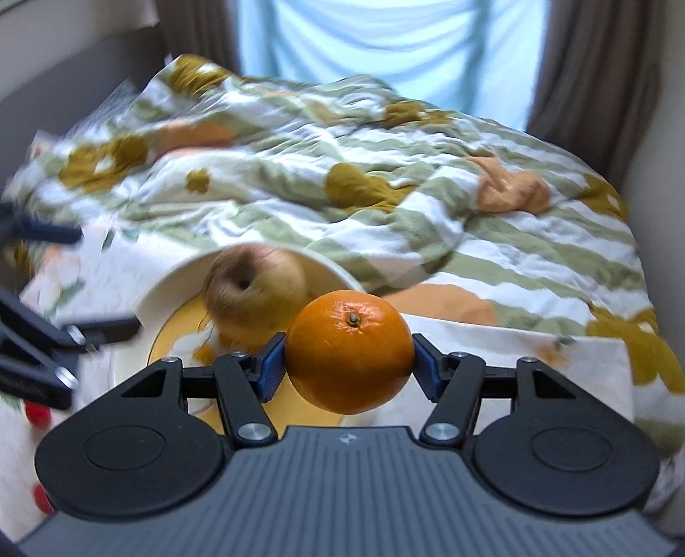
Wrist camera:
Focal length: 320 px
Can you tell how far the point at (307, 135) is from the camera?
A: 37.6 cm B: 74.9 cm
B
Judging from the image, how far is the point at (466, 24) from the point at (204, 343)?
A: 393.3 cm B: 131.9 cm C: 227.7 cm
B
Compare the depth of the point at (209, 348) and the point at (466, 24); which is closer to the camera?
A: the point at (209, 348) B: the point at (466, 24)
A
